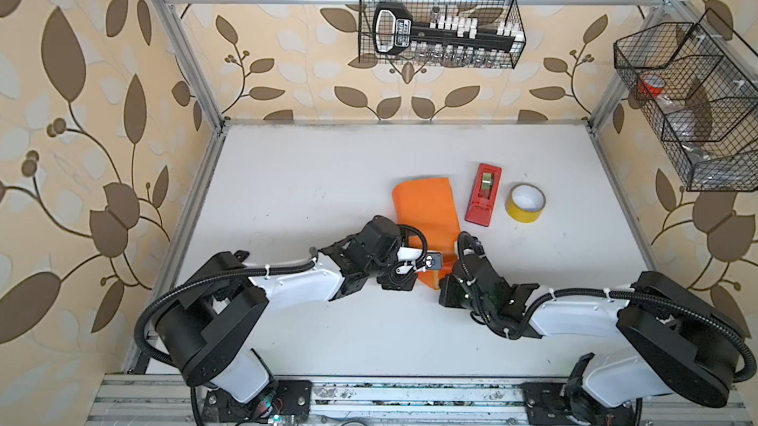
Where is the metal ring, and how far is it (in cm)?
(344, 424), 69.1 cm
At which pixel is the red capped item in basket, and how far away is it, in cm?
(649, 83), 89.1 cm
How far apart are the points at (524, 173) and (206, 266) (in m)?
0.875
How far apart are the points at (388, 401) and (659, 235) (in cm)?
77.0
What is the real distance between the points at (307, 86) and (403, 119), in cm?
31.5
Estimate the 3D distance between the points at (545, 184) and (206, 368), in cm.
91.9
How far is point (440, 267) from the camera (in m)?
0.745
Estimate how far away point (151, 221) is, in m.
0.945
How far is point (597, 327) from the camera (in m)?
0.526
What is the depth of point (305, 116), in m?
1.252
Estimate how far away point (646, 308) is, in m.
0.498
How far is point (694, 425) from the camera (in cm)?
73.7
